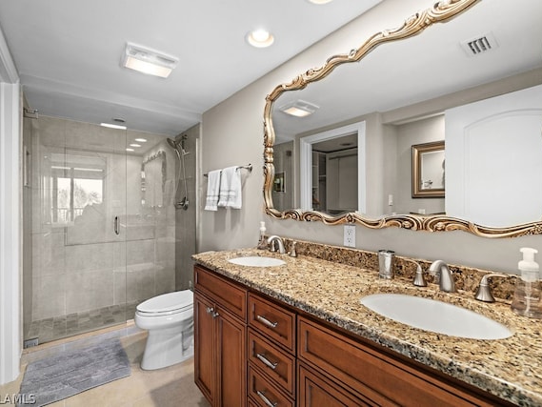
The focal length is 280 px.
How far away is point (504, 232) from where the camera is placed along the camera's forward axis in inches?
39.3

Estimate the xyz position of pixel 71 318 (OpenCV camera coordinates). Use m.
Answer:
(-2.07, 1.20, 2.87)

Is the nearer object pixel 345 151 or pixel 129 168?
pixel 345 151

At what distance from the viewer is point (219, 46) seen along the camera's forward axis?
1747mm

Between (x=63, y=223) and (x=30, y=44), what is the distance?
71.7 inches

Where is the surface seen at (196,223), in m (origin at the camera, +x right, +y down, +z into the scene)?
(-0.81, 0.22, 3.01)

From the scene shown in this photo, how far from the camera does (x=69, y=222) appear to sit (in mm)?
2929

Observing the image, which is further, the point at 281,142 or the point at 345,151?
the point at 281,142

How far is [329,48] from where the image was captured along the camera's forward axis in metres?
1.63

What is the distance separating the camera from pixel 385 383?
0.73 metres

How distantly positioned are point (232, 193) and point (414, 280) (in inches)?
60.2

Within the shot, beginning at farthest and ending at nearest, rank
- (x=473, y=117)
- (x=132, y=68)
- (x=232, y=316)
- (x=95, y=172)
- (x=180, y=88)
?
(x=95, y=172) → (x=180, y=88) → (x=132, y=68) → (x=232, y=316) → (x=473, y=117)

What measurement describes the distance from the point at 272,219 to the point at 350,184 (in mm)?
726

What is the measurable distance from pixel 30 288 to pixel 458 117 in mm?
3636

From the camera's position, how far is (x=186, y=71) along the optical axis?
2.06m

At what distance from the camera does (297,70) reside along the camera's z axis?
1844 mm

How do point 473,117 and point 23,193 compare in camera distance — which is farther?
point 23,193

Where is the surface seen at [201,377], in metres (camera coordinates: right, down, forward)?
(-0.43, 1.08, 1.70)

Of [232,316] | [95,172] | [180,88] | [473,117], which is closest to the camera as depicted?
[473,117]

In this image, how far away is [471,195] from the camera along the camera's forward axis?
1082 mm

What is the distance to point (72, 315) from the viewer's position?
291 cm

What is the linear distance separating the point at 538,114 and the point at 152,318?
2457 mm

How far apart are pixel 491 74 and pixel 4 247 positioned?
2955 mm
